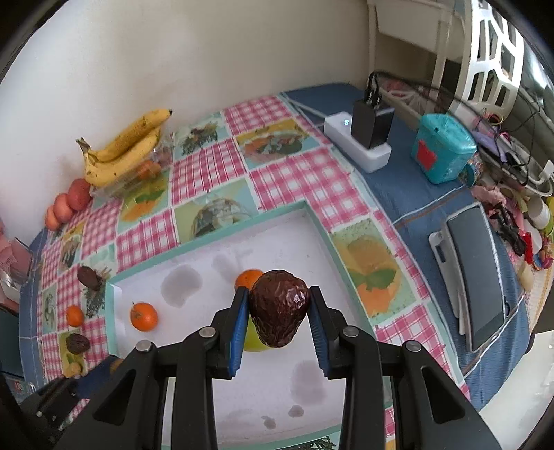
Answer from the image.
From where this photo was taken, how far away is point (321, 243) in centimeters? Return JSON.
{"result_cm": 22.4}
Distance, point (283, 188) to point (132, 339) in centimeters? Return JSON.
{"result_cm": 28.6}
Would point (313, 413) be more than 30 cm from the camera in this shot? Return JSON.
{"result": false}
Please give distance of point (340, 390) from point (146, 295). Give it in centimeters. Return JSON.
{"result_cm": 25.4}
